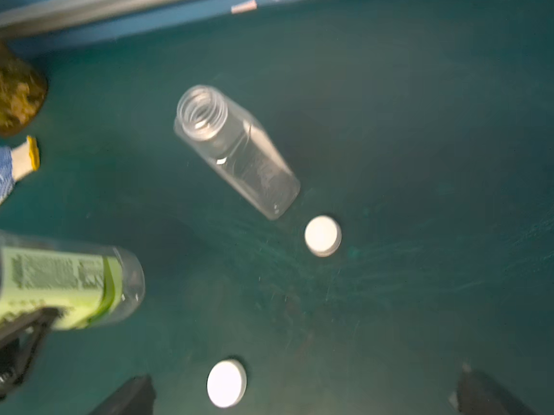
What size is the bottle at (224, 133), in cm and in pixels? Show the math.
Physical size: about 15.7 cm
Opposite edges: (183, 94), (293, 200)
Size in the image = sqrt((293 - 183)^2 + (200 - 94)^2) = 153 px
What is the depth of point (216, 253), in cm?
40.7
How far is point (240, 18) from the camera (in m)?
0.543
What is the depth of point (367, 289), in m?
0.338
